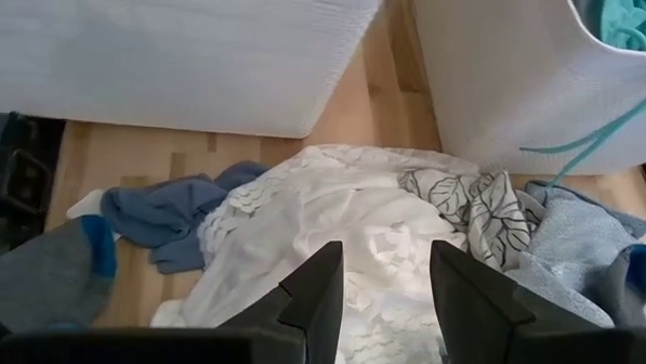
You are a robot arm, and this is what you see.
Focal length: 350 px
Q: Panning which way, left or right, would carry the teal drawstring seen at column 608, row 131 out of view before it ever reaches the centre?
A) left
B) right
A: A
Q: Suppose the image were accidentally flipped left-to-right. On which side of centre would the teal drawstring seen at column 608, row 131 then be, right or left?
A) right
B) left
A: B
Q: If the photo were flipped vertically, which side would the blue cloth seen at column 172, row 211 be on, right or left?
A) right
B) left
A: B
